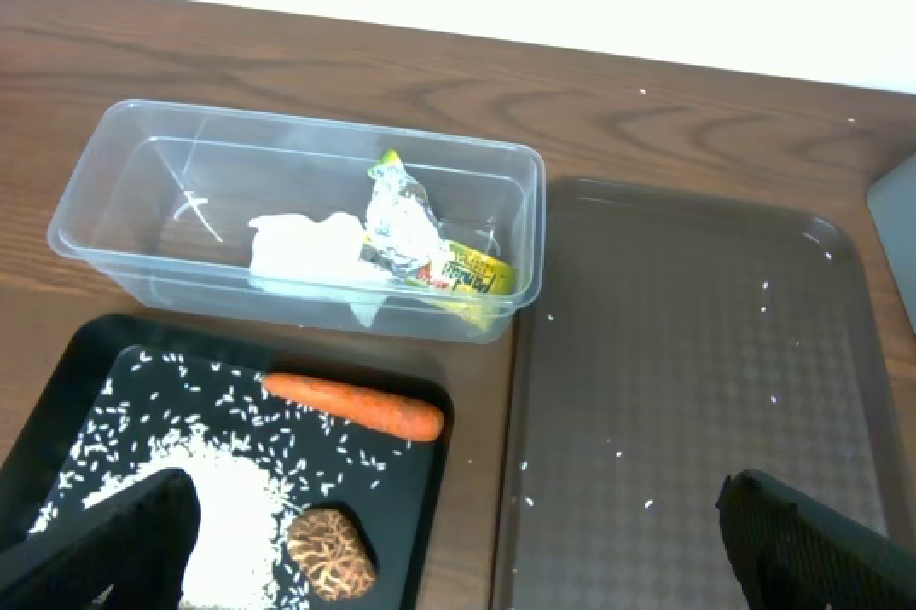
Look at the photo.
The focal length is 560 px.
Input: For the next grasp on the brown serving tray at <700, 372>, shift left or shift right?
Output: My answer: right.
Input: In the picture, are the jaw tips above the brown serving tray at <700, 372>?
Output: No.
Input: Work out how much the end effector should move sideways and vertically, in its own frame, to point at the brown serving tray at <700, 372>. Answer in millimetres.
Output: It's 189 mm to the right and 173 mm down.
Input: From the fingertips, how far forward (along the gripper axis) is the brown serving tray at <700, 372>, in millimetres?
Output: It's 305 mm.
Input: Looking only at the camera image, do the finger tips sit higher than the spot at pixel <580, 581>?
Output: Yes.
